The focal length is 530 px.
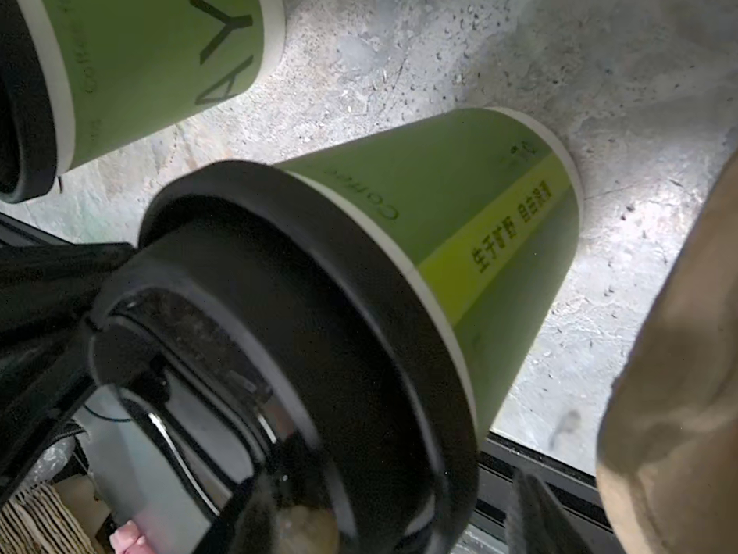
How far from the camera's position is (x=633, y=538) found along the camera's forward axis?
0.351 feet

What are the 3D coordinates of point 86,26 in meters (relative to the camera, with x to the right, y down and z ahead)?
(-0.081, -0.068, 0.148)

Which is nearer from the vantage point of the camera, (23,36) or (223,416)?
(223,416)

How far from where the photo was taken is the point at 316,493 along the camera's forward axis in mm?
89

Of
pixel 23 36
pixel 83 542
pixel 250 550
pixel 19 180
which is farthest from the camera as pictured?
pixel 83 542

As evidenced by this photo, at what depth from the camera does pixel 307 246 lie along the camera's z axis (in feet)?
0.287

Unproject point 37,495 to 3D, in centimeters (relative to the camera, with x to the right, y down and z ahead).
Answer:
(-44.4, 26.7, 76.8)

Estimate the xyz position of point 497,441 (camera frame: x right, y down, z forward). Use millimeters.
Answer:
(57, 65, 240)

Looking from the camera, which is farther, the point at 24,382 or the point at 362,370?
the point at 24,382

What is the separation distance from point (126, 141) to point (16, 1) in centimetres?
5.7

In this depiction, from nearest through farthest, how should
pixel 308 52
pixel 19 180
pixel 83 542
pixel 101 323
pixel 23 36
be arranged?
pixel 101 323 → pixel 23 36 → pixel 19 180 → pixel 308 52 → pixel 83 542

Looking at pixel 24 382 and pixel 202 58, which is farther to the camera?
pixel 202 58

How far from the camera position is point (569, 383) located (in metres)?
0.200

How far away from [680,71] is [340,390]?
0.391 ft

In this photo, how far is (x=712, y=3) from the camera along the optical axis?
4.75 inches

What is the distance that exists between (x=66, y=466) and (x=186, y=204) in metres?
0.858

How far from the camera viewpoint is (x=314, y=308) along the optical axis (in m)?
0.087

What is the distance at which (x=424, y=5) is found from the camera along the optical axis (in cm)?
16.9

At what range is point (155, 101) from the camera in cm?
17.8

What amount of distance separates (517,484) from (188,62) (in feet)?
0.529

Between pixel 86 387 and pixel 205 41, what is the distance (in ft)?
0.381

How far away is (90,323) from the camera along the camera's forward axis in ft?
0.374

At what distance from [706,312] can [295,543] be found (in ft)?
0.245
